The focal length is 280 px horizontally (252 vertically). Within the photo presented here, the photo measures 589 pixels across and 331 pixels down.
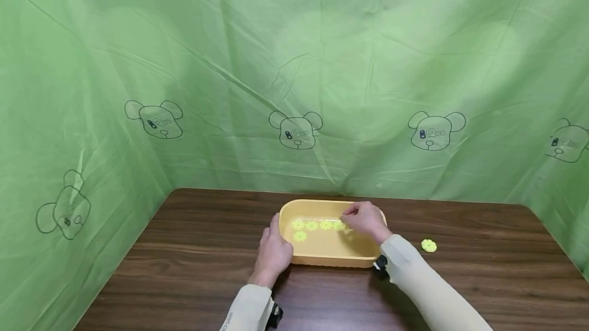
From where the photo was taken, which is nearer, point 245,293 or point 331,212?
point 245,293

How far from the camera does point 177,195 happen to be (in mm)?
797

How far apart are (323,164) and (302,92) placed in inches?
8.49

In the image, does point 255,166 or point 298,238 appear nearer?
point 298,238

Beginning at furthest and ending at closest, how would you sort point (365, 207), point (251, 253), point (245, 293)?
point (251, 253), point (365, 207), point (245, 293)

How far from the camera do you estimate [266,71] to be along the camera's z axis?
54.8cm

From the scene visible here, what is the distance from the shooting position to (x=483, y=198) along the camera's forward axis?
2.362ft

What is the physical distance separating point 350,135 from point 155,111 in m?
0.445

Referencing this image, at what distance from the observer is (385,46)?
480 mm

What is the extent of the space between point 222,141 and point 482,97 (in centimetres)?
58.1

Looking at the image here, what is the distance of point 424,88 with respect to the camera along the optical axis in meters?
0.519

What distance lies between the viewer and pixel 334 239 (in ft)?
2.137

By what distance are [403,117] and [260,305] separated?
1.553 feet

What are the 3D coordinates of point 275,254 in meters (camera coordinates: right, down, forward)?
(-0.035, 0.184, 0.530)

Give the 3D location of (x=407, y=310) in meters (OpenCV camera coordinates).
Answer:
(0.213, 0.304, 0.518)

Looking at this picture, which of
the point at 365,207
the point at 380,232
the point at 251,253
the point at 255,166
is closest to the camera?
the point at 380,232

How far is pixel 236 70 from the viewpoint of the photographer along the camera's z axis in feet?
1.813

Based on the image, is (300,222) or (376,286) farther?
(300,222)

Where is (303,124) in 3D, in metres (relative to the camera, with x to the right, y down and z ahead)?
(0.020, -0.104, 0.628)

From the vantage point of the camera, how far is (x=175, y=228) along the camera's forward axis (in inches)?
28.15

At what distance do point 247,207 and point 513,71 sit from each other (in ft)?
2.269

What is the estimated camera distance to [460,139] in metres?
0.597

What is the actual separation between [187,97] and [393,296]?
2.051 feet
